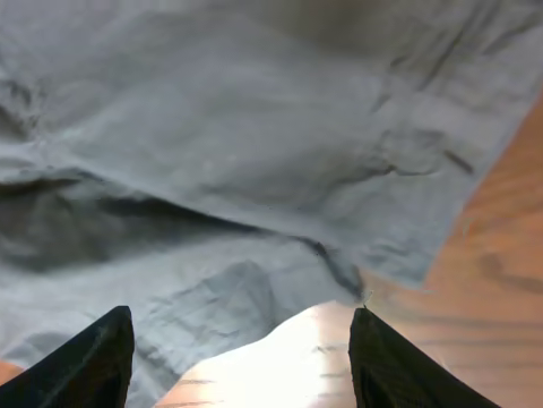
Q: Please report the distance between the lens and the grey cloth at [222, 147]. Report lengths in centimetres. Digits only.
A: 25.6
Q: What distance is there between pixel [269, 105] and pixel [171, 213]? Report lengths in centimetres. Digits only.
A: 10.5
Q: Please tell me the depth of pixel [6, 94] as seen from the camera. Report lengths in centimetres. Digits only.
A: 26.4
